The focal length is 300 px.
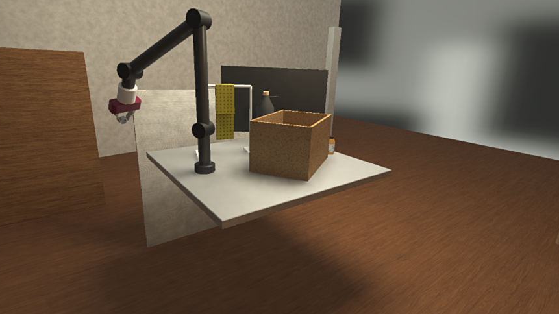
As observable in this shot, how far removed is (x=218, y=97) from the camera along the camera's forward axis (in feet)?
4.555

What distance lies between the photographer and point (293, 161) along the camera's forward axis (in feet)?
3.865

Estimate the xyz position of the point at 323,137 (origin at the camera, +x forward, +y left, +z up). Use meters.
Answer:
(1.349, -0.202, 0.091)

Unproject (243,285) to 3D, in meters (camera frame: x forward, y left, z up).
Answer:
(1.502, 0.185, -0.653)

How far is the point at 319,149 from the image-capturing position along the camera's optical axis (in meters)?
1.294

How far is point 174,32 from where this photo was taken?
42.73 inches

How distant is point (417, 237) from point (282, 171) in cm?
131.8

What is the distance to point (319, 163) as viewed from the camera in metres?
1.348

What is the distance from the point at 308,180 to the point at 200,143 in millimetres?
455

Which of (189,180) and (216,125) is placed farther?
(216,125)

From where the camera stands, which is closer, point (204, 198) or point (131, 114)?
point (204, 198)

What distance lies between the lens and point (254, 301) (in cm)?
140.1

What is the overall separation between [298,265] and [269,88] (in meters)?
1.005

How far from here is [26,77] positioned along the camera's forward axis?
6.008ft

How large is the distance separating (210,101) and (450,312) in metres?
1.666

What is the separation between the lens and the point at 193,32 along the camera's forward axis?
1.077 meters

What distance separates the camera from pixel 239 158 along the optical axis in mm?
1436

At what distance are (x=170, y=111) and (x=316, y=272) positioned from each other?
120.5 cm

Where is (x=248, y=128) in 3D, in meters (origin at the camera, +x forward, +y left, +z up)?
(1.677, 0.177, 0.164)

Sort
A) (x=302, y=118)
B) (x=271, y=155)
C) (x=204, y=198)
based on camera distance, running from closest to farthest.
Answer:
(x=204, y=198) < (x=271, y=155) < (x=302, y=118)

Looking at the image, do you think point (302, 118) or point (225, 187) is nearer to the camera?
point (225, 187)

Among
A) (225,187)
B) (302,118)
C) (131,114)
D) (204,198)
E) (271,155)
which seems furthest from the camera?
(302,118)

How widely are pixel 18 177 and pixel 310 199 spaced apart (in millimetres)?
2008
